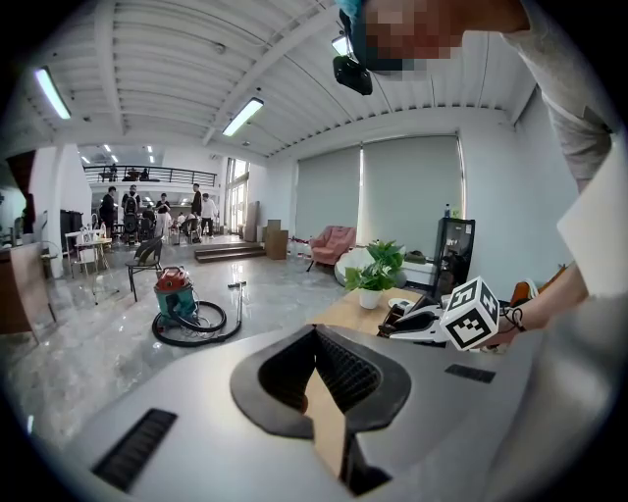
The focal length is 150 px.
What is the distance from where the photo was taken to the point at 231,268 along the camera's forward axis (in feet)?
8.298

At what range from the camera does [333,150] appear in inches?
112.42

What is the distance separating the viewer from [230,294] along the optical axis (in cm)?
157.4

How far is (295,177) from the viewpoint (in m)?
3.532

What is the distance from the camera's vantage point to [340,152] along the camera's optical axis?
9.158 feet

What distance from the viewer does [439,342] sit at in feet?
0.552

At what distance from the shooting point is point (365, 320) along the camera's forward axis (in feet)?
1.761

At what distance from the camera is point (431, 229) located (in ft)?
6.427

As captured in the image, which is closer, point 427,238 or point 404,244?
point 427,238

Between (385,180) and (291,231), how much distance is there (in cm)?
241.4

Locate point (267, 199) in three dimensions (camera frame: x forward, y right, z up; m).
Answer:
(4.107, -1.300, 1.578)

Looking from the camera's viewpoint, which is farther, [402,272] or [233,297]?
[402,272]

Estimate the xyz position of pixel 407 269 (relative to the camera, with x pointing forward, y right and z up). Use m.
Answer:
(2.094, 1.502, -0.248)

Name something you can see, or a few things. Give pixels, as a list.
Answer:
- vacuum cleaner (174, 294)

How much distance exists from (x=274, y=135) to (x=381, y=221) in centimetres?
295.4

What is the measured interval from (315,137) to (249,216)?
114.69 inches

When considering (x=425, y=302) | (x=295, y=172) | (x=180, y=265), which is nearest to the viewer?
(x=425, y=302)

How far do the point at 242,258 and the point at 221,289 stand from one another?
5.809ft
